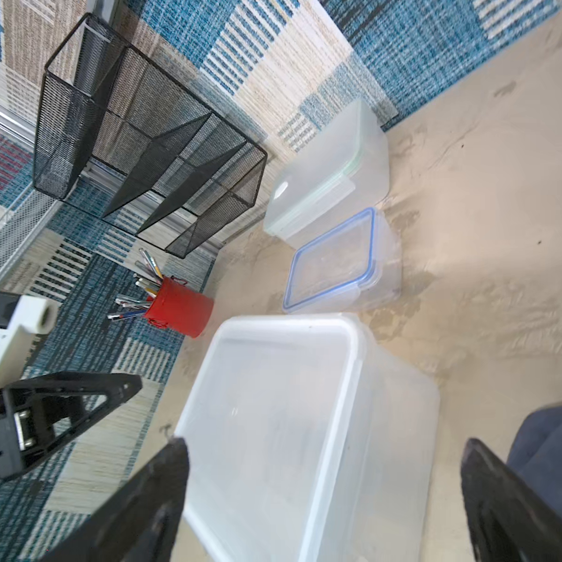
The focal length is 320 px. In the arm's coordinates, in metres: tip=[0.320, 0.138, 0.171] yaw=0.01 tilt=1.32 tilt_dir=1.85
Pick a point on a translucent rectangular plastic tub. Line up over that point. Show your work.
Translucent rectangular plastic tub: at (326, 463)
Spot straight below the gripper: (536, 521)
Offset right in the image ≈ -0.053 m
Offset up in the image ≈ 0.018 m
Image right, in the arm's axes = (cos(yaw), sin(yaw)) = (cos(0.01), sin(0.01)) = (1.000, 0.010)
Image up, in the arm's axes = (-sin(yaw), cos(yaw)) = (-0.010, 1.000)
Move = offset right × image right + offset up × image up = -0.053 × (1.000, 0.010) + 0.018 × (-0.010, 1.000) = (-0.053, 0.017) m
Goal = tip + move = (0.320, 0.138) + (-0.053, 0.017) = (0.267, 0.155) m
Distance to move = √((-0.053)² + 0.017²) = 0.056 m
Lined up before moving (within 0.02 m)? 0.056 ≥ 0.02, so no
